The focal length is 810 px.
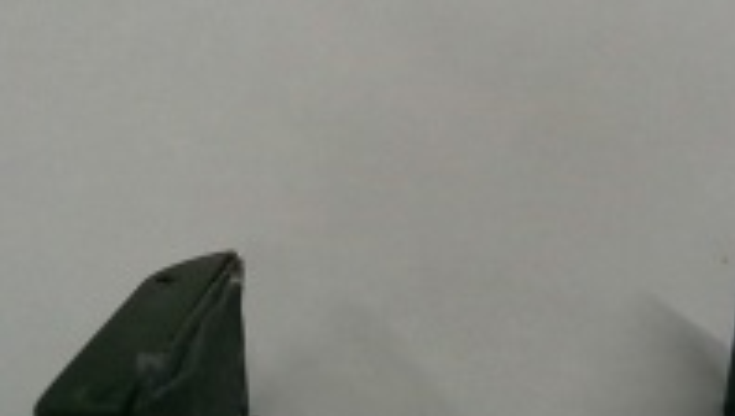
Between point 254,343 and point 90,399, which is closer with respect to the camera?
point 90,399

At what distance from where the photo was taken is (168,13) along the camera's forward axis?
0.493 feet

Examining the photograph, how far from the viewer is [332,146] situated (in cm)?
13.1

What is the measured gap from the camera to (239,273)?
0.093 meters

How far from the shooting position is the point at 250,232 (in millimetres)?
123

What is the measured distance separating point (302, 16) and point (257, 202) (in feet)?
0.131

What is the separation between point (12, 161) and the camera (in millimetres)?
134

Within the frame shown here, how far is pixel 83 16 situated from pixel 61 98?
0.063 ft

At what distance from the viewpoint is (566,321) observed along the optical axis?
0.111 meters

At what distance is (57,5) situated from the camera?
153mm

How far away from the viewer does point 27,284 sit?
0.397 feet

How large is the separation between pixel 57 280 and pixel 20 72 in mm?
43

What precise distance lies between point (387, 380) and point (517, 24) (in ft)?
0.211

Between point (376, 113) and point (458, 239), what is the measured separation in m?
0.027

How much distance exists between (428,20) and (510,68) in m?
0.018

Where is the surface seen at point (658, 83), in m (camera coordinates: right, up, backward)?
(0.048, 0.020, -0.131)

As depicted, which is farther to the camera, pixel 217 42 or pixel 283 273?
pixel 217 42

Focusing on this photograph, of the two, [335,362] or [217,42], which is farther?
[217,42]

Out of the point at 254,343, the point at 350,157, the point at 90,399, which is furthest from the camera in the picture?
the point at 350,157

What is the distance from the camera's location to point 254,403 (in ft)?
0.338

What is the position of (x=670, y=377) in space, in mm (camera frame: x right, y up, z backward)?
(41, -23, -106)

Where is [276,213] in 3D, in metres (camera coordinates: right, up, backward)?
(-0.014, -0.001, -0.125)

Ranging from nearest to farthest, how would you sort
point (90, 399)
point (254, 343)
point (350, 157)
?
1. point (90, 399)
2. point (254, 343)
3. point (350, 157)
